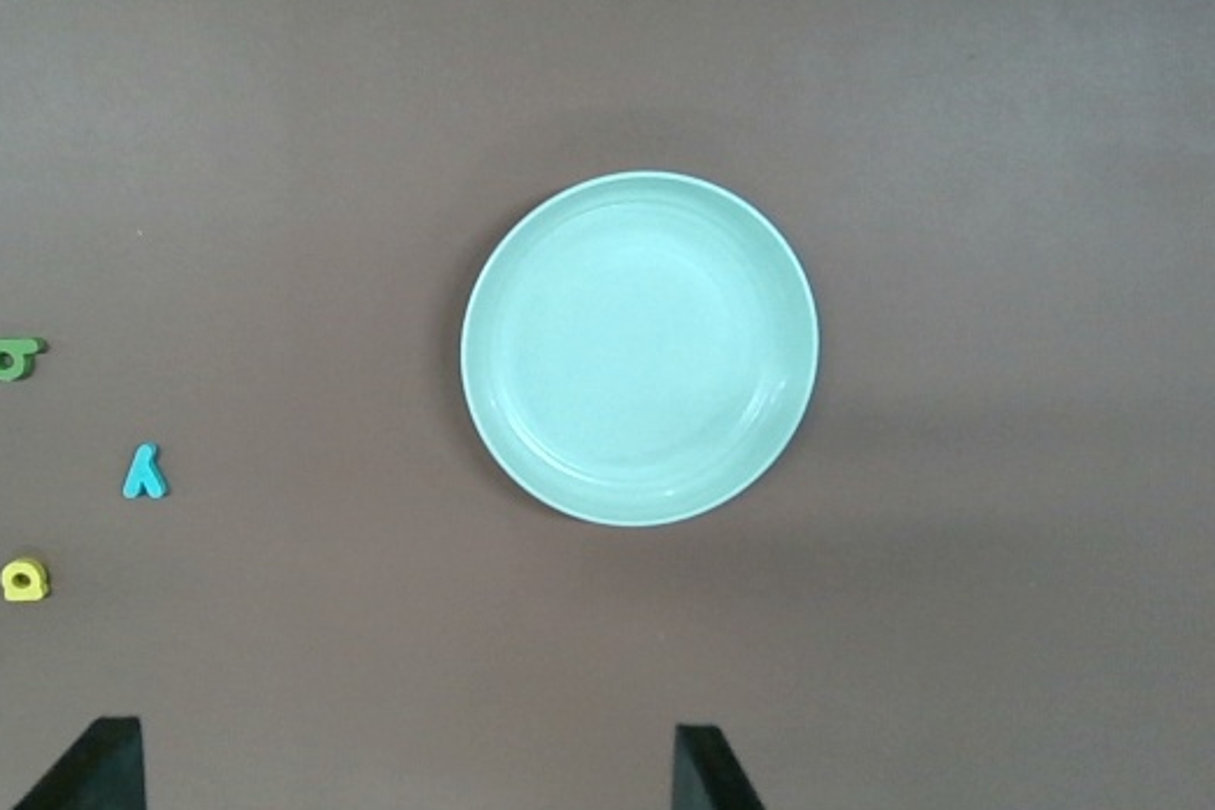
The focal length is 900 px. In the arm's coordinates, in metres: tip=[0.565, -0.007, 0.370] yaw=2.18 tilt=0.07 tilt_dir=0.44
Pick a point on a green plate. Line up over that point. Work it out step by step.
Green plate: pixel (638, 347)
Spot straight below the gripper: (458, 402)
Gap right in the image ≈ 0.104 m
Gap up in the image ≈ 0.031 m
Image right, in the arm's axes = (cos(yaw), sin(yaw)) = (cos(2.18), sin(2.18)) = (-0.572, 0.820)
Image up, in the arm's axes = (-sin(yaw), cos(yaw)) = (-0.820, -0.572)
Move = gap right · image right + gap up · image up = 0.104 · (-0.572, 0.820) + 0.031 · (-0.820, -0.572) = (-0.085, 0.068) m
Goal = tip + move = (0.565, -0.007) + (-0.085, 0.068) = (0.480, 0.061) m
Length of the move = √((-0.085)² + 0.068²) = 0.109 m
Already lined up (within 0.02 m)? 0.109 ≥ 0.02, so no
